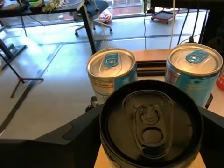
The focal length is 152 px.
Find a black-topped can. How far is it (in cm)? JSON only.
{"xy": [150, 122], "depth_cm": 8.0}
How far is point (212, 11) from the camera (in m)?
0.741
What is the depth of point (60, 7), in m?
1.541
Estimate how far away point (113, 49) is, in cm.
17.3
